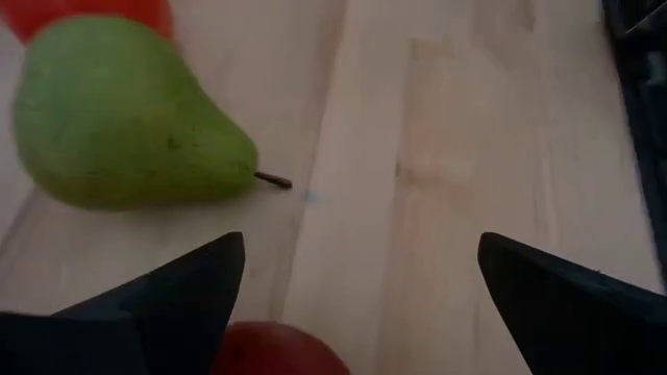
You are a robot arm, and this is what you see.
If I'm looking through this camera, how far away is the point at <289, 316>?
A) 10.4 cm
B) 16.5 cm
B
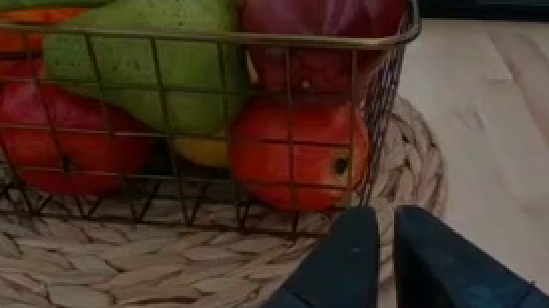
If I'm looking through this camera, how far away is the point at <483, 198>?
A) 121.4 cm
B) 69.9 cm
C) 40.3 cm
C
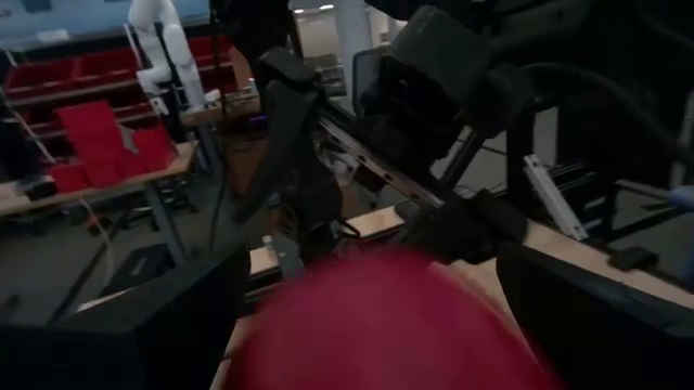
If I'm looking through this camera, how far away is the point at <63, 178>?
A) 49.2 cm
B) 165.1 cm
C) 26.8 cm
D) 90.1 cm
B
